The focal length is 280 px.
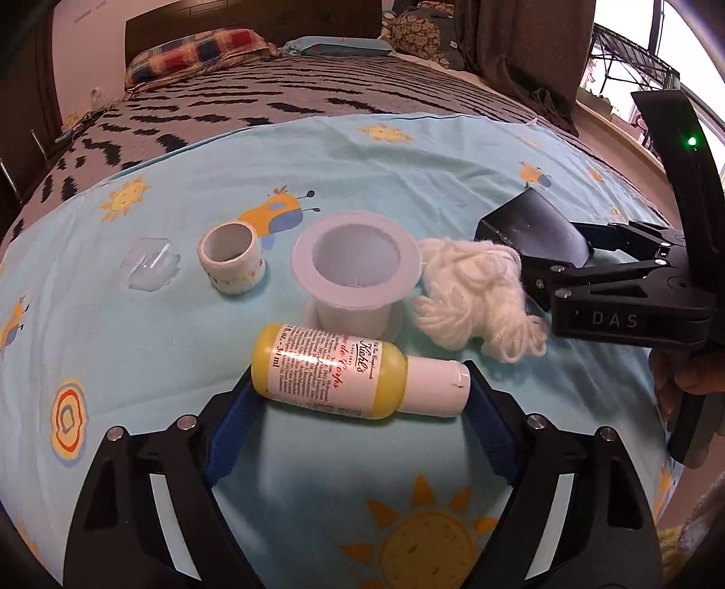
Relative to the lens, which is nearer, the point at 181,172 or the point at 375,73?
the point at 181,172

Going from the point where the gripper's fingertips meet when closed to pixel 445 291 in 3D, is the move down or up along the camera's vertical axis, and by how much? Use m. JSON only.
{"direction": "up", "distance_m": 0.035}

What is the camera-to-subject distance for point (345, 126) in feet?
0.901

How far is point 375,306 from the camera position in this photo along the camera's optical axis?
0.091m

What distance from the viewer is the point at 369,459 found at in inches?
3.70

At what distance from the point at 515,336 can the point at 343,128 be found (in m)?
0.272

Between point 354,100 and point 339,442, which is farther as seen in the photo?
point 354,100

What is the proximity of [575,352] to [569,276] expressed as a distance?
5.9 centimetres

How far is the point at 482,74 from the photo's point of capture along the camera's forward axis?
89.1cm

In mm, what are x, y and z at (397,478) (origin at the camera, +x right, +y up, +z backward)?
(13, -72, -90)

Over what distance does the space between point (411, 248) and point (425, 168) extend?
0.153 m

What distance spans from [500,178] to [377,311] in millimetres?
210

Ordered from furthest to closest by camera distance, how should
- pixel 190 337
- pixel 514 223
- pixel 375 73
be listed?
pixel 375 73 > pixel 514 223 > pixel 190 337

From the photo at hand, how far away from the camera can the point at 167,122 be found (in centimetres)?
35.5

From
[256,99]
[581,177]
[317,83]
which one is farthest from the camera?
[317,83]

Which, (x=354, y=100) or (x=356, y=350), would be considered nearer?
(x=356, y=350)

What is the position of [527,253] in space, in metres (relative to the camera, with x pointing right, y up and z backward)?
(0.095, 0.022, -0.140)

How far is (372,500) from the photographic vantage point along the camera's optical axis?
84 mm

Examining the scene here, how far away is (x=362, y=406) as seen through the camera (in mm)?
91

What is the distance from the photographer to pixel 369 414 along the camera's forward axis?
0.307 feet

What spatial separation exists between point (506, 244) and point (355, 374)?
0.117 meters

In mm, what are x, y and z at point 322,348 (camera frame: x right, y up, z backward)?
(-14, -20, -95)

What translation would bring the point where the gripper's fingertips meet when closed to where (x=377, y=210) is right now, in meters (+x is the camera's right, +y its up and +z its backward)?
(0.010, 0.090, -0.053)

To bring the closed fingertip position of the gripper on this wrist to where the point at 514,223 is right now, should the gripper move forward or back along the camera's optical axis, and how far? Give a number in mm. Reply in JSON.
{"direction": "forward", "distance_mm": 24}

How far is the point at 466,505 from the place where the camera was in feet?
0.269

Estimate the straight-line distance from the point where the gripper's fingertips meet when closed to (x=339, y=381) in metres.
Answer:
0.042

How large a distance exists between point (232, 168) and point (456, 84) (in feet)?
2.920
